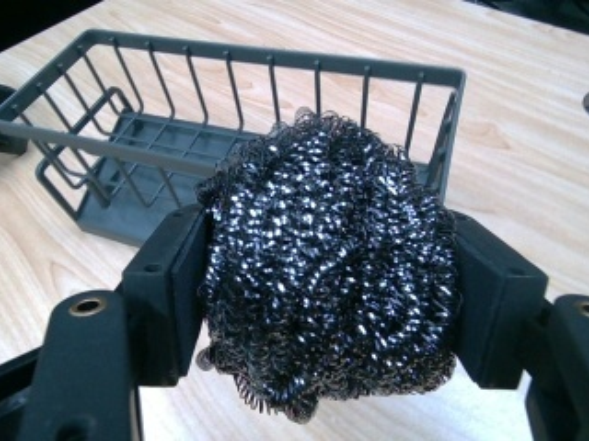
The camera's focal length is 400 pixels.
Q: distance from camera to the steel wool scourer seen at [326, 276]? If it isn't there, say "not visible".
A: 7.3 cm
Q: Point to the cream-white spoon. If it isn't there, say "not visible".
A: not visible
